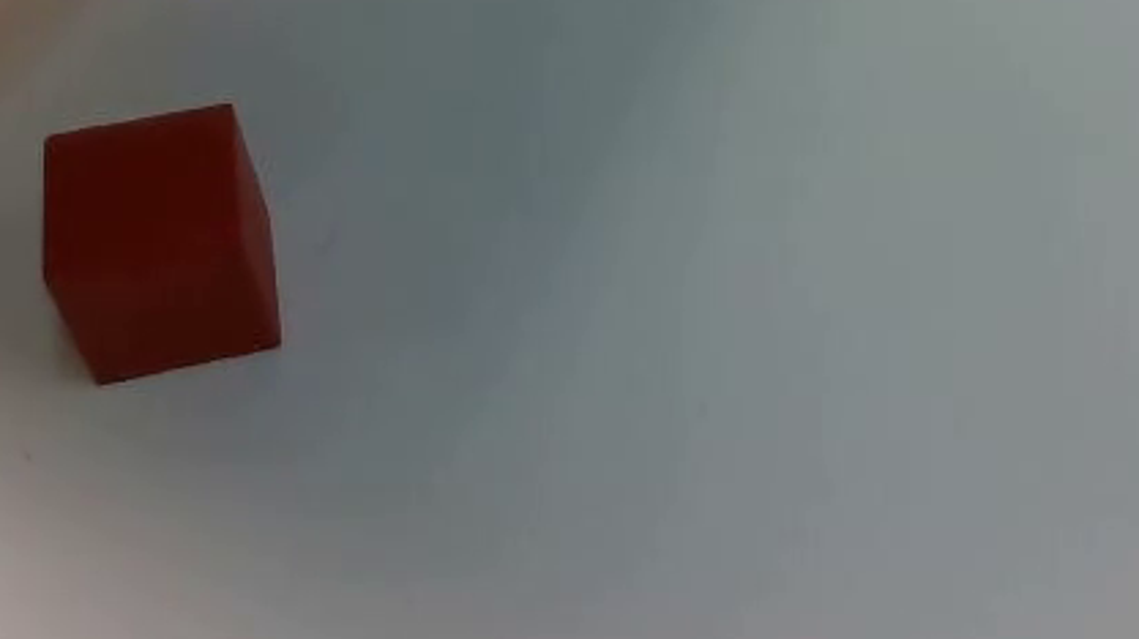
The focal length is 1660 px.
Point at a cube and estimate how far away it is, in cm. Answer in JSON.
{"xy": [165, 238], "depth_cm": 41.8}
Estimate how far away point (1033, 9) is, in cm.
53.9
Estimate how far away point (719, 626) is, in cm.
40.1
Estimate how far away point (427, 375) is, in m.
0.448
